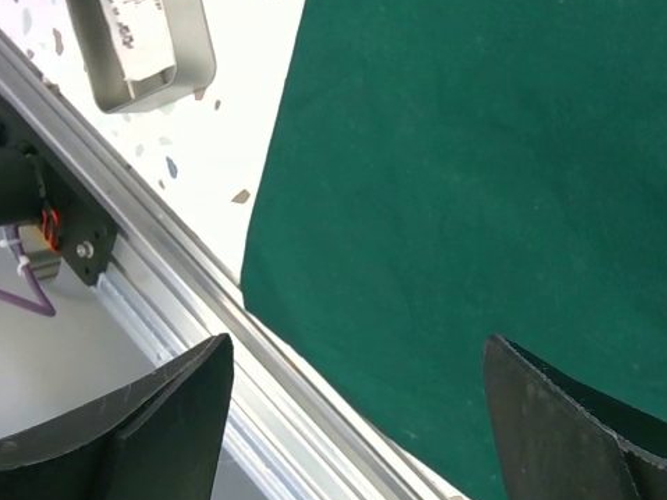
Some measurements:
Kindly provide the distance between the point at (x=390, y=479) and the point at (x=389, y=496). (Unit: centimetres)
Approximately 1.3 centimetres.
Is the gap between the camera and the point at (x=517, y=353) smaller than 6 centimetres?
No.
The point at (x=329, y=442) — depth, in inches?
Approximately 13.7 inches.
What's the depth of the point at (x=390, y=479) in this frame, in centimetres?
Approximately 32.5 centimetres.
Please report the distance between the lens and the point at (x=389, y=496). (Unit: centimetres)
Approximately 32.8 centimetres.
